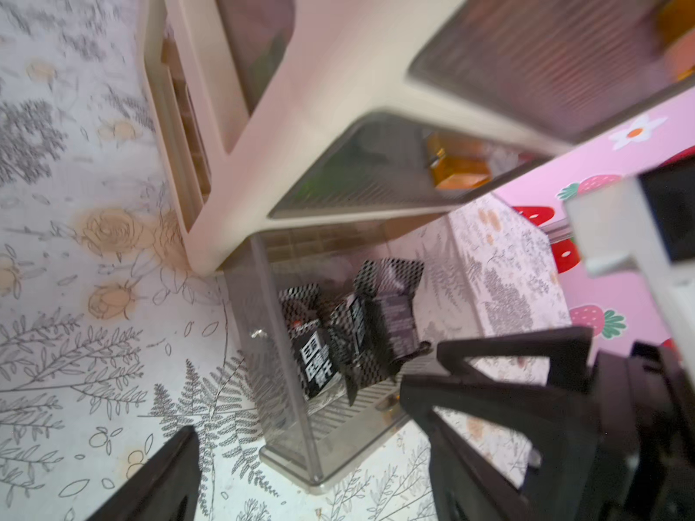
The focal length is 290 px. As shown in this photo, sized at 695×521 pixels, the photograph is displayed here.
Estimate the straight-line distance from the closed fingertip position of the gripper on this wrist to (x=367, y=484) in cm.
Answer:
16.4

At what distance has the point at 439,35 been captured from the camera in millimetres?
69

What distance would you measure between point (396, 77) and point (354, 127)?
1.6cm

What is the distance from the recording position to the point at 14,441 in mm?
108

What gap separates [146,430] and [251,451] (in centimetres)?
6.1

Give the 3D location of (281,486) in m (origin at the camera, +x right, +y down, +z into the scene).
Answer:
(-0.042, 0.132, 0.175)

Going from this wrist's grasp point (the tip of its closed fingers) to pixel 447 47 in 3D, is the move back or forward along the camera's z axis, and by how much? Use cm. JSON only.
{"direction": "back", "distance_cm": 2.0}

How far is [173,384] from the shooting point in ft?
0.502

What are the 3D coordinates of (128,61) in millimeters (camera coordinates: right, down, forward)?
(-151, -129, 191)

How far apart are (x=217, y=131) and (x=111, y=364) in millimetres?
124

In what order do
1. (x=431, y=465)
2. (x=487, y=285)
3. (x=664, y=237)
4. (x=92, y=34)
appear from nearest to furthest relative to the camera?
(x=431, y=465) → (x=664, y=237) → (x=92, y=34) → (x=487, y=285)

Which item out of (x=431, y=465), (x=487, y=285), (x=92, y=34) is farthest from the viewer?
(x=487, y=285)

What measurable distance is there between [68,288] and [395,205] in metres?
0.182

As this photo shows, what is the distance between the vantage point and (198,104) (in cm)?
11.4

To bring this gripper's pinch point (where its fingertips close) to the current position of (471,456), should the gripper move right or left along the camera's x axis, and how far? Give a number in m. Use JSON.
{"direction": "right", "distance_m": 0.040}

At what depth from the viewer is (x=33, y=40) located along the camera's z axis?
0.521 ft

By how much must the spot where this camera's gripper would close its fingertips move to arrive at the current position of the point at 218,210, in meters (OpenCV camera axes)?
(-0.048, -0.074, 0.031)

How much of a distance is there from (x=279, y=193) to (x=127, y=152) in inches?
5.48

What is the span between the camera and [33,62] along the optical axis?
15.5 centimetres

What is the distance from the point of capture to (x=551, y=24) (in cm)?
8.0

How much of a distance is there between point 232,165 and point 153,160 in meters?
0.117

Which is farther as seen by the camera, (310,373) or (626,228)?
(310,373)

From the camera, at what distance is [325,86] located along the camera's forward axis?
0.238ft

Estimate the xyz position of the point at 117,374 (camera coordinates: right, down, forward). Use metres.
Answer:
(-0.119, 0.055, 0.138)

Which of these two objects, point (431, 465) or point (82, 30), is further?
point (82, 30)

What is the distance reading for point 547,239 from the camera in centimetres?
70.6

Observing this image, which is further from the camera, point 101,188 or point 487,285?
point 487,285
